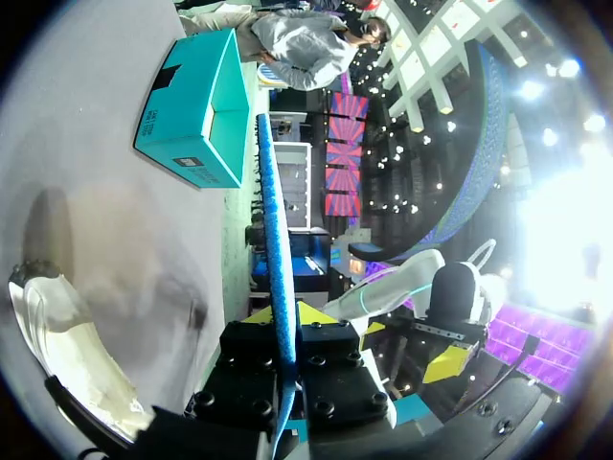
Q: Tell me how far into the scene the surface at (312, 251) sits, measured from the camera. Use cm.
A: Roughly 647.3 cm
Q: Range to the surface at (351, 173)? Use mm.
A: Roughly 6549 mm
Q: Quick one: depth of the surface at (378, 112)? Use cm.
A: Roughly 603.2 cm
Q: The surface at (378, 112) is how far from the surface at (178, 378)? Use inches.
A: Roughly 313.4 in
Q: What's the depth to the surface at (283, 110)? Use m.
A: Roughly 5.993 m
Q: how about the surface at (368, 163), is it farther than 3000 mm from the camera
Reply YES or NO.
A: YES
